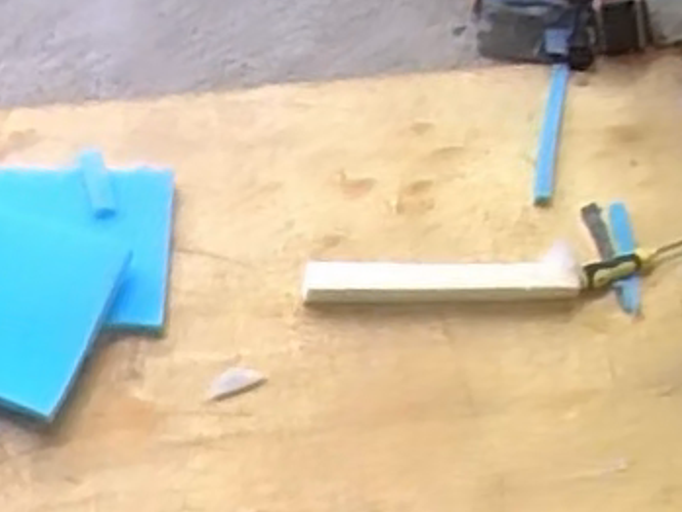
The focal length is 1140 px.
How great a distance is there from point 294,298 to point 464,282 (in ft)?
0.699

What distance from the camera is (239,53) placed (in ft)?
5.381

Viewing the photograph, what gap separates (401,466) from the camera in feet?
4.383

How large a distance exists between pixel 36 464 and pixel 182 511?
18.1 cm

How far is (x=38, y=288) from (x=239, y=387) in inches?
11.22

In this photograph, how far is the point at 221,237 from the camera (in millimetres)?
1482

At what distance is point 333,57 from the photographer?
1.660m

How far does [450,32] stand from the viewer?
162.2 cm

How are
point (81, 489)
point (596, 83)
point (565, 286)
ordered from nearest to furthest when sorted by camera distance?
point (81, 489)
point (565, 286)
point (596, 83)

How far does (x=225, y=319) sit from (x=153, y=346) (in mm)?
95

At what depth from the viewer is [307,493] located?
1.316 m

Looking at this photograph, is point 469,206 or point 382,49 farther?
point 382,49

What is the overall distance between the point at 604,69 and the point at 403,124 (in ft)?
0.947

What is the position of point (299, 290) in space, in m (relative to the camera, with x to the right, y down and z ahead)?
(-0.052, 0.043, 1.429)

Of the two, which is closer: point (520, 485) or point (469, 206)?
point (520, 485)

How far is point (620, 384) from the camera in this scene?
4.610ft

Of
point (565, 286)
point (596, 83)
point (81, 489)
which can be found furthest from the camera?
point (596, 83)

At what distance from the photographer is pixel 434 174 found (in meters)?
1.518

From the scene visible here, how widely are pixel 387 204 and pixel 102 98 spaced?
424 millimetres

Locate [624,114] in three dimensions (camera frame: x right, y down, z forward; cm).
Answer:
(38.7, -19.4, 159.4)

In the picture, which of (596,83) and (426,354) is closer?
(426,354)

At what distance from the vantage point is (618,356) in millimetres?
1422

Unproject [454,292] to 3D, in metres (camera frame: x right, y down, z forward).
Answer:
(0.140, 0.045, 1.433)
